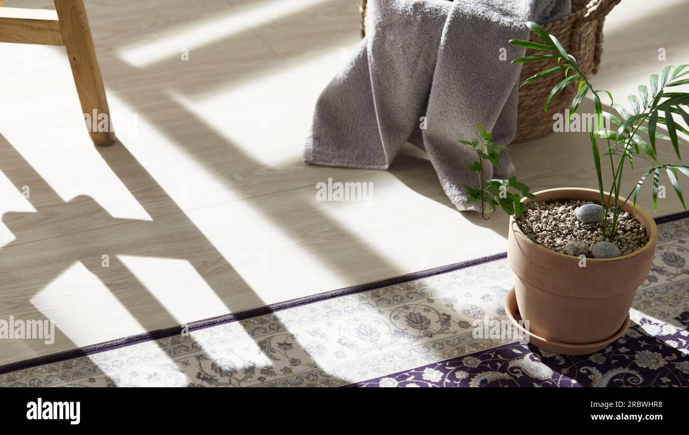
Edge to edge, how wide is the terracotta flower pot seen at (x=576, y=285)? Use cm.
Roughly 18 cm.

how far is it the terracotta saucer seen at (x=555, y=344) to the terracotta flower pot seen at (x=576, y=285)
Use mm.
Roughly 108 mm.

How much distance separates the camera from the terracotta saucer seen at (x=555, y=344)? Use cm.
142 cm.

